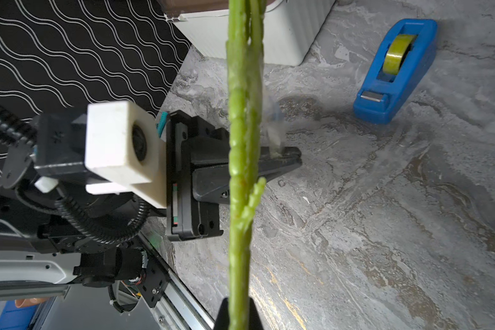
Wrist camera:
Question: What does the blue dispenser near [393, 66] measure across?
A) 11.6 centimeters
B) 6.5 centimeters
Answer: B

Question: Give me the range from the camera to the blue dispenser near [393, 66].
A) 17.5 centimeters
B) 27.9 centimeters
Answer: B

